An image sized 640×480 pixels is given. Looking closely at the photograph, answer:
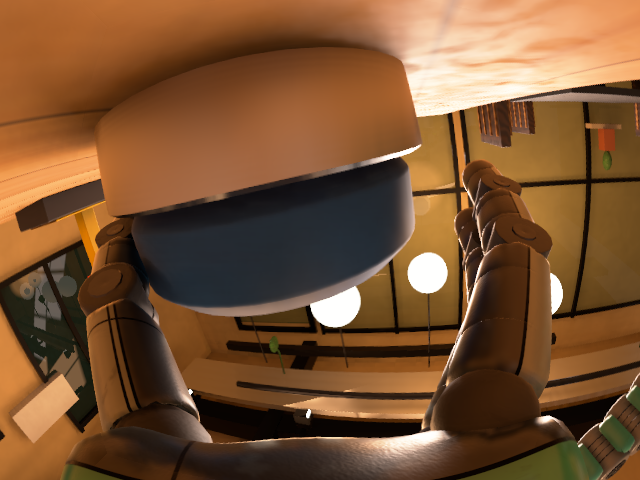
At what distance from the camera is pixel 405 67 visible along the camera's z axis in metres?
0.098

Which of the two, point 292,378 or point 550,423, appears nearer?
point 550,423

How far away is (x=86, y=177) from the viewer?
0.800 ft

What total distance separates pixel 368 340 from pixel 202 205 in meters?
4.309

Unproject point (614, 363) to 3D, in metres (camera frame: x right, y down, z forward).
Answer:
(3.077, 1.290, 2.082)

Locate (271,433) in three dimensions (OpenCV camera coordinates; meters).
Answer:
(-0.509, 2.030, 2.854)

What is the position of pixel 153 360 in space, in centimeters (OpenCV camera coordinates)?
(-3.6, 2.6, 5.8)

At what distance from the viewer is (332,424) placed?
9.476ft

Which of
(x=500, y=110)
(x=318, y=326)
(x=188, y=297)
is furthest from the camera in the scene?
(x=318, y=326)

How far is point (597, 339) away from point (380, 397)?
3487mm

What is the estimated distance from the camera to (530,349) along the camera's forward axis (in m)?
0.043

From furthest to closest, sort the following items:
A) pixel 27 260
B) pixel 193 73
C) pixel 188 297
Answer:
pixel 27 260, pixel 188 297, pixel 193 73

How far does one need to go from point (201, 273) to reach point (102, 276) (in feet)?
0.109

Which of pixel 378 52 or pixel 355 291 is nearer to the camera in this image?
pixel 378 52

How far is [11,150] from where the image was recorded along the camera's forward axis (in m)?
0.053

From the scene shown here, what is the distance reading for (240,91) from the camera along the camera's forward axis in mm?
59

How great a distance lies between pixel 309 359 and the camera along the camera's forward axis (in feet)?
13.158

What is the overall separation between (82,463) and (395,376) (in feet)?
11.138

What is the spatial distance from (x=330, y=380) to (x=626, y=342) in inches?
171.36

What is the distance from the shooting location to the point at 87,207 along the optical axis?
0.331 m

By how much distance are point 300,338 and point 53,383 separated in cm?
331.7

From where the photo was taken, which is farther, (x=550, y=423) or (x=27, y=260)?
(x=27, y=260)

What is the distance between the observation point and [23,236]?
2.213m
